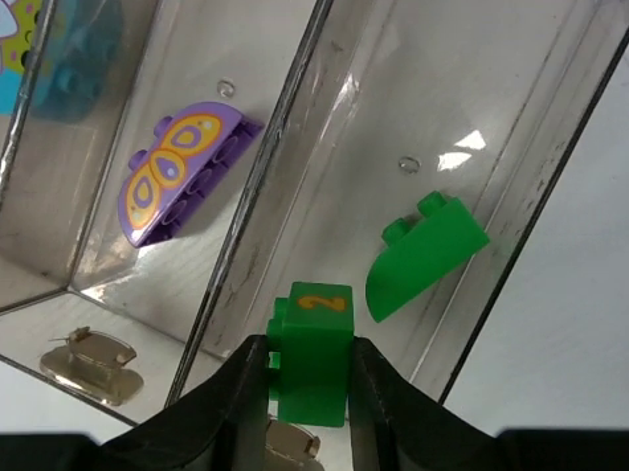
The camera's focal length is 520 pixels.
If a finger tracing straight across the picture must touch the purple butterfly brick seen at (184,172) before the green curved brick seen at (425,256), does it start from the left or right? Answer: left
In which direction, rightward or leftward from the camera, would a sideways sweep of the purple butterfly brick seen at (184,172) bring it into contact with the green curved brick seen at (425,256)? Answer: rightward
